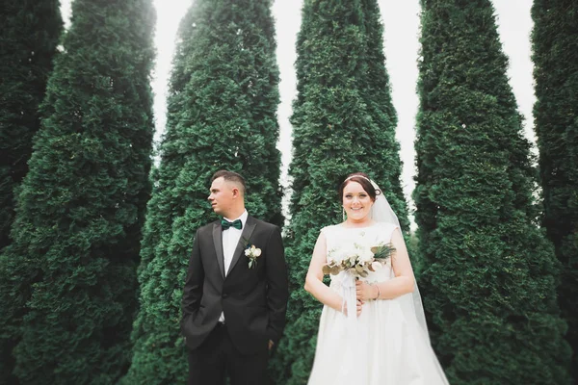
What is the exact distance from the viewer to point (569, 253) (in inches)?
171

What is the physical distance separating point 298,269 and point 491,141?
3407 mm

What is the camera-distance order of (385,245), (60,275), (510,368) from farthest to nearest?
1. (60,275)
2. (510,368)
3. (385,245)

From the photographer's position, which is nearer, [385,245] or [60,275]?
[385,245]

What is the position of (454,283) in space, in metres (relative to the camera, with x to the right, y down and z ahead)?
(2.31, 1.27, 4.21)

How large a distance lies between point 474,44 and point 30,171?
7.44m

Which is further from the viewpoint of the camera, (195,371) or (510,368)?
(510,368)

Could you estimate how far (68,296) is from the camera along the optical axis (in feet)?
15.2

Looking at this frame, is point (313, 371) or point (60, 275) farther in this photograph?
point (60, 275)

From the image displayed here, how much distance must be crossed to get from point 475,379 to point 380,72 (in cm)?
495

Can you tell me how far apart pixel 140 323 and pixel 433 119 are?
5.52m

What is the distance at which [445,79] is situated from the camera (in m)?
4.80

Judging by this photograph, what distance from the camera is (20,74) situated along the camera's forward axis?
5.78m

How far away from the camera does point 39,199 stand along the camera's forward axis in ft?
15.5

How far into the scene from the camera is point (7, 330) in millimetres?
4691

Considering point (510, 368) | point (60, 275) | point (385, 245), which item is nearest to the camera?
point (385, 245)

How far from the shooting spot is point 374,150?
4.85 m

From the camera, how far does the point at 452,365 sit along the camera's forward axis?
4066 mm

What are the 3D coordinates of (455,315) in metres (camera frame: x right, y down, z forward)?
(2.39, 1.76, 4.32)

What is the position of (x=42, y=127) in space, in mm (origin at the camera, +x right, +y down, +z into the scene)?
(-4650, -1228, 5688)

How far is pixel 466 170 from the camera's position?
441 centimetres

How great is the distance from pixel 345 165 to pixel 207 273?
2.54 metres

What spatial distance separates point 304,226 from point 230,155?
5.38 feet
